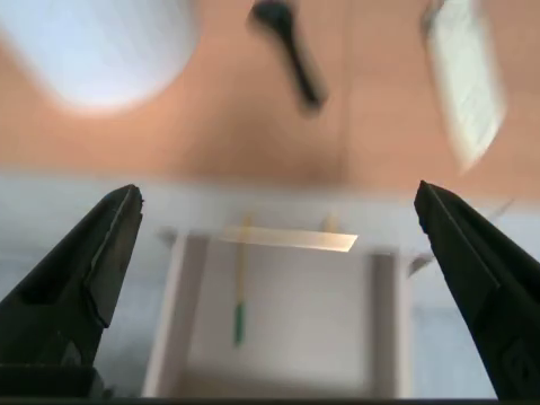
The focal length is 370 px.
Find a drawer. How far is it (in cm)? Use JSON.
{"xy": [324, 349], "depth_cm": 61.2}
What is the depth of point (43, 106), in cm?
35.8
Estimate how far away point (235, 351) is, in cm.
62.8
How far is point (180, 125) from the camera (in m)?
0.334
